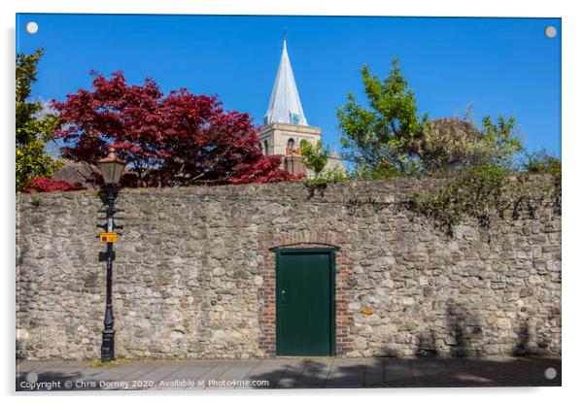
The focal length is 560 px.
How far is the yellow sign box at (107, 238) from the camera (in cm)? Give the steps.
Edge pixels: (98, 237), (117, 237)
Physical size: about 30.4 cm
Apparent size = 117 - 98 = 19 px
Depth = focal length * physical size / apparent size = 560 * 30.4 / 19 = 896.0 cm
